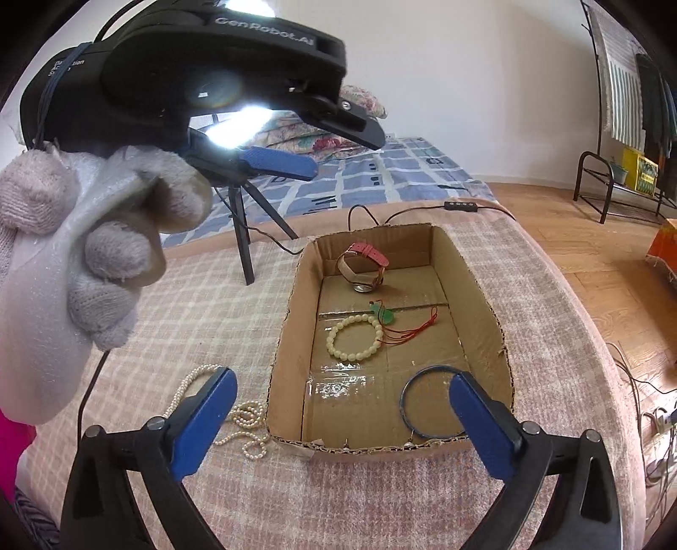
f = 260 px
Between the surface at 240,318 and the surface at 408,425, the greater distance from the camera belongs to the surface at 240,318.
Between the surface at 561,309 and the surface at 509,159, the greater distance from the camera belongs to the surface at 509,159.
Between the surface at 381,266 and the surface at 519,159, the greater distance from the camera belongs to the surface at 519,159.
